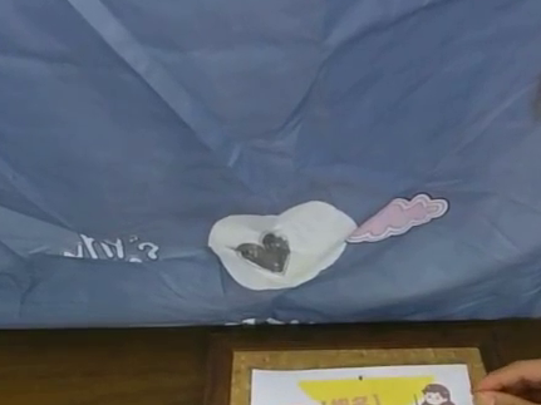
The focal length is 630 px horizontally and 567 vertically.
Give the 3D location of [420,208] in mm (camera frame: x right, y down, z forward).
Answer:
(127, 6, 536)

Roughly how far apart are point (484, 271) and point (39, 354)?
454 mm

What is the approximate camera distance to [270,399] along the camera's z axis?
574mm

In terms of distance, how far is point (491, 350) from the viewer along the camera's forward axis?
2.000 feet

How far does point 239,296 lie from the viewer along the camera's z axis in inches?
22.83

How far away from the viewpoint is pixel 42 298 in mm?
620

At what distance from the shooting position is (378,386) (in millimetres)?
584

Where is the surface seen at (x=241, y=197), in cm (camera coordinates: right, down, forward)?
(-2.0, -0.3, 44.6)

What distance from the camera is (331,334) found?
0.649 metres

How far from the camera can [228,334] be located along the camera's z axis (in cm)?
64.1

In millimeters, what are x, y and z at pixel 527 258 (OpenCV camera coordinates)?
(236, 57, 569)

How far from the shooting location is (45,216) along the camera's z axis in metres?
0.471

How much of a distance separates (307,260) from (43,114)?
24.4 centimetres

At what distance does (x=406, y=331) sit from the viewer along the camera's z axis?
0.653m

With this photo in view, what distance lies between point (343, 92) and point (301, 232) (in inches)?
5.77
